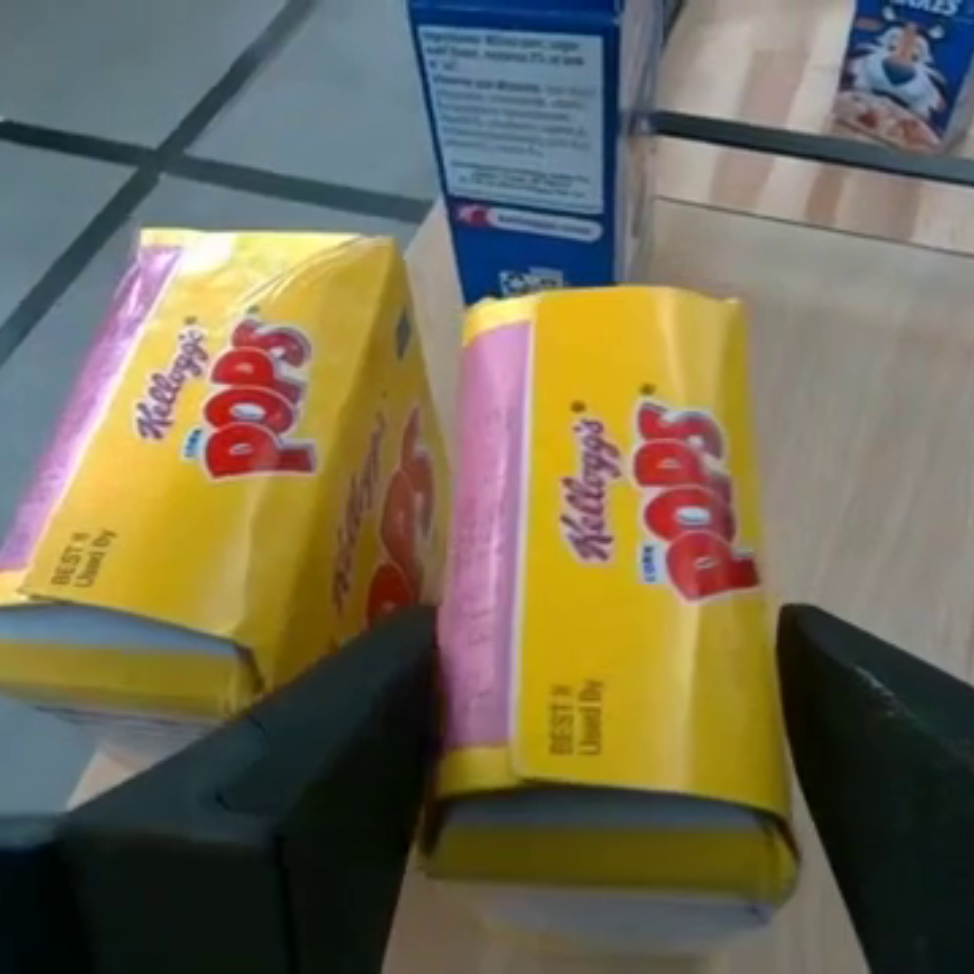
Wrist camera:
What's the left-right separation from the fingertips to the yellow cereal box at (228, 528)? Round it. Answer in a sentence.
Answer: To be in line with the yellow cereal box at (228, 528), the fingertips should slide 0.05 m left.
